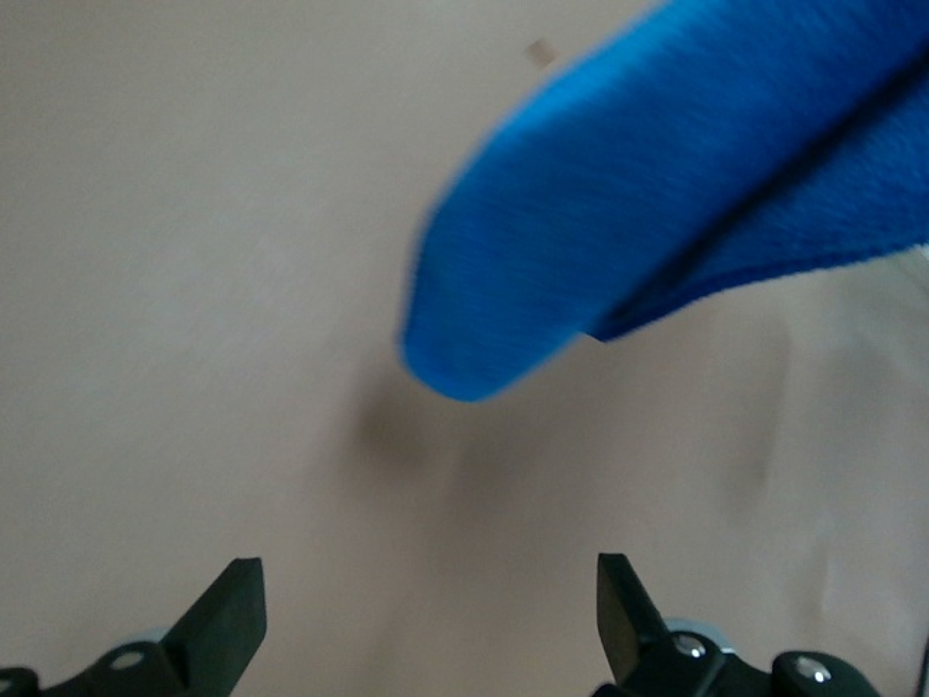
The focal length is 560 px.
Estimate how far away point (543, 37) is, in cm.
55.2
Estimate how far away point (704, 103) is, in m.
0.177
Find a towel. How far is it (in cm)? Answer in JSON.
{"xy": [741, 141], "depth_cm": 18.0}
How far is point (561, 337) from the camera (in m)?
0.243
